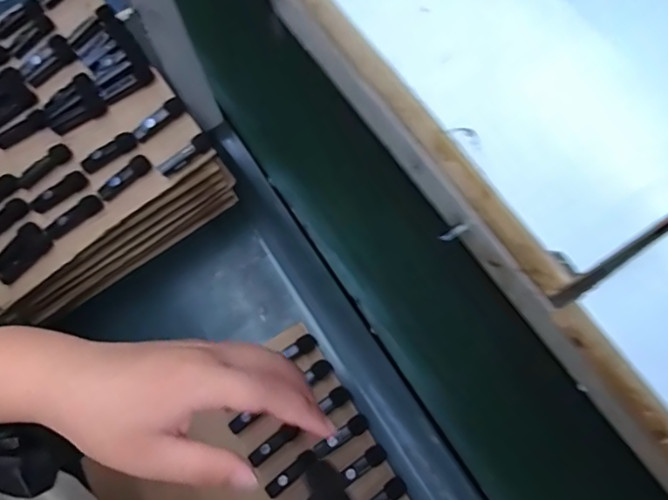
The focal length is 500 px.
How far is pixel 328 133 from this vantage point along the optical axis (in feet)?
1.928

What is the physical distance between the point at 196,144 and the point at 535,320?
44.1 centimetres

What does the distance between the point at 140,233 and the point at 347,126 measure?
0.272 metres

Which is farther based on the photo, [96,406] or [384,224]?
[384,224]

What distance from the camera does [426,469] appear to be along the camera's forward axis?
0.538m

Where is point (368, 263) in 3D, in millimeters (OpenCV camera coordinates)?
(43, 17, 622)

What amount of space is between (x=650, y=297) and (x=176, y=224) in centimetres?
55.0

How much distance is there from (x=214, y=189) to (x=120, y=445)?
0.392 m

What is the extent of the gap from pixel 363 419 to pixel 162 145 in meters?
0.385

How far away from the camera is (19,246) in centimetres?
53.6

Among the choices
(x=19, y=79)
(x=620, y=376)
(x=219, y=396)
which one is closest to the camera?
(x=620, y=376)

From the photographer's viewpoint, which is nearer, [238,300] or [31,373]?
[31,373]

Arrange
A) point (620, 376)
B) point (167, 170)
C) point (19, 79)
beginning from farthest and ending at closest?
point (19, 79)
point (167, 170)
point (620, 376)

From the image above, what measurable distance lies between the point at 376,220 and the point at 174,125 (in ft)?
0.848

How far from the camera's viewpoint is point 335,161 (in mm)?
601

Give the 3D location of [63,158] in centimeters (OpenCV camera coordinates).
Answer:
(-30.9, -10.4, 57.0)

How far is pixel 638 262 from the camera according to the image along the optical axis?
16.0cm

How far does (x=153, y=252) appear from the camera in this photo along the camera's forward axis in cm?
64.1

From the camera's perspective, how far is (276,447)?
0.555 meters

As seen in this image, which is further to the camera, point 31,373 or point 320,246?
point 320,246

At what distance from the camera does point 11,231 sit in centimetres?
54.7

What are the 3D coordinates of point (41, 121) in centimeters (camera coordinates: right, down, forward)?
(-34.0, -15.0, 58.0)

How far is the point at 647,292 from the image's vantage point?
0.157 metres
